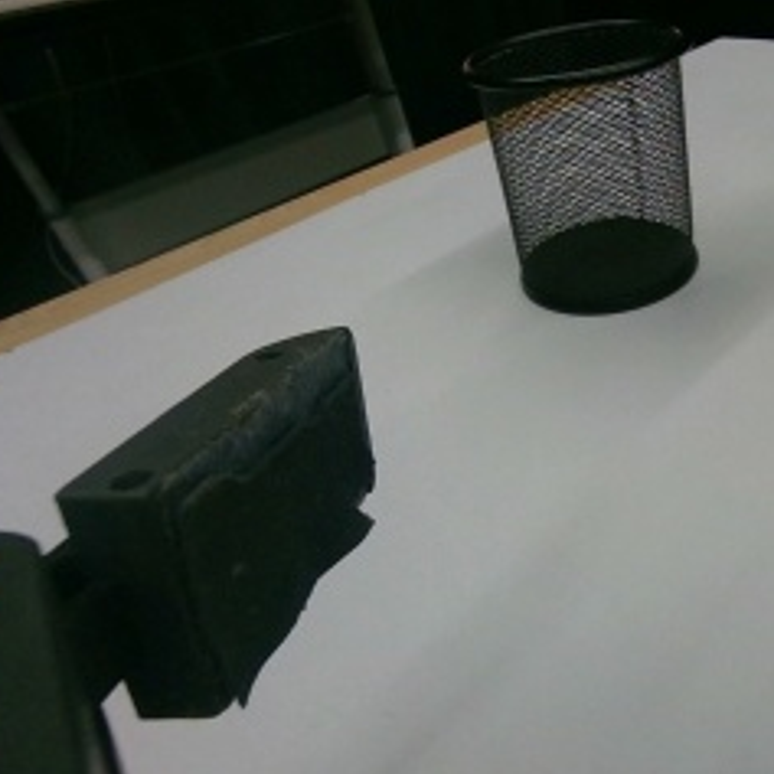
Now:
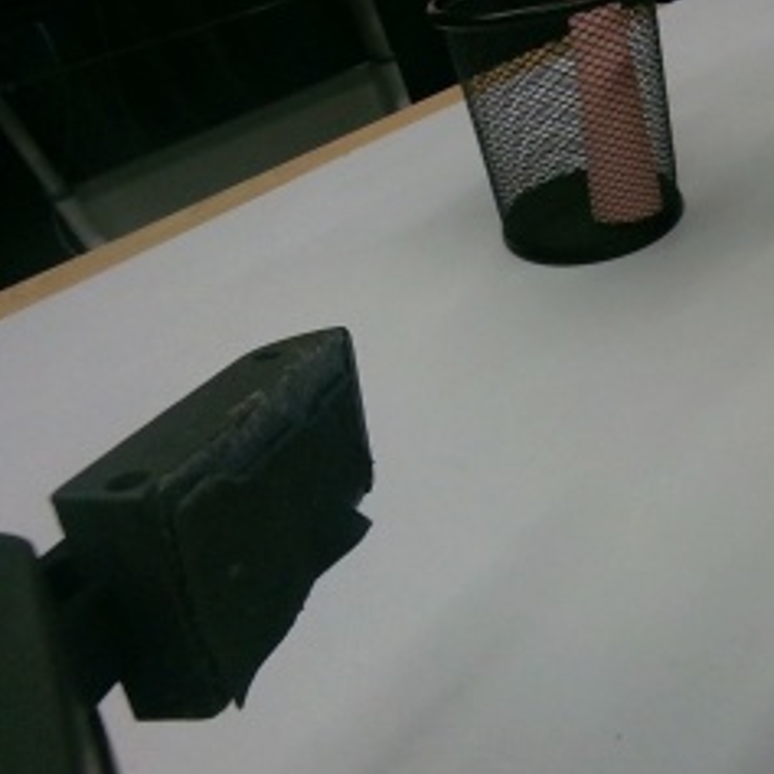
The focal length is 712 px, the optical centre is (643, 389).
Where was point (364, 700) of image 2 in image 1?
[396, 748]
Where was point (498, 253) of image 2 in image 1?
[517, 301]
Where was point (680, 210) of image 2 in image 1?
[696, 264]
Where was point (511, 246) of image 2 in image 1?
[530, 295]
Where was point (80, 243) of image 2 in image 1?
[77, 268]
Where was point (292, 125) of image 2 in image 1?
[292, 153]
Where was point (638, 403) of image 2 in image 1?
[660, 453]
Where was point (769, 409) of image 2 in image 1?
out of view
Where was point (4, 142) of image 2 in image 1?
[3, 161]
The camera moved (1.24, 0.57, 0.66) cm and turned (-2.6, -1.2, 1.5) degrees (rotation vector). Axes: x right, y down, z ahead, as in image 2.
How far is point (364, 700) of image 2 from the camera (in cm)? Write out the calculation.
In image 1: (396, 748)
Lens distortion: small
With the camera's turn undone = (396, 748) rotated by (2.6, 1.2, -1.5) degrees = (426, 712)
Disparity in x = 426 - 364 = 62 px
Pixels from centre = 426 - 643 = -217 px
Depth = (focal length * move right - pixels from centre * move ahead) / disparity = (712 * 1.24 - (-217) * 0.66) / 62 = (882.88 - (-143.22)) / 62 = 1026.1 / 62 = 16.5 cm
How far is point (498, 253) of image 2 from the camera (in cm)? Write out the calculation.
In image 1: (517, 301)
Lens distortion: small
With the camera's turn undone = (517, 301) rotated by (2.6, 1.2, -1.5) degrees = (529, 272)
Disparity in x = 529 - 498 = 31 px
Pixels from centre = 529 - 643 = -114 px
Depth = (focal length * move right - pixels from centre * move ahead) / disparity = (712 * 1.24 - (-114) * 0.66) / 31 = (882.88 - (-75.24)) / 31 = 958.12 / 31 = 30.9 cm
